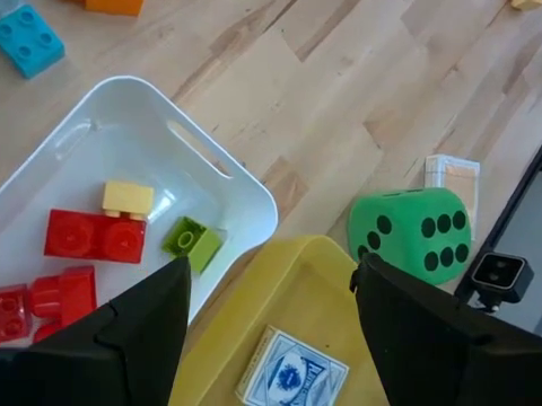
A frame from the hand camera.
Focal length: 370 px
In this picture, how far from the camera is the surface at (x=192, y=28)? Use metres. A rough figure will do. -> 0.30 metres
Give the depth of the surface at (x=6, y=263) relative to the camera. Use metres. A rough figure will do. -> 0.23 metres
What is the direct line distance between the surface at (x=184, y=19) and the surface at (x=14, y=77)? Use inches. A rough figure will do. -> 5 inches
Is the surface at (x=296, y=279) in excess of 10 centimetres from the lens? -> yep
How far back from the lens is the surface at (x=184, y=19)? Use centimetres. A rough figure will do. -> 29 centimetres
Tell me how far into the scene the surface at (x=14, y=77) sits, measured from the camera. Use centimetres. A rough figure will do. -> 24 centimetres
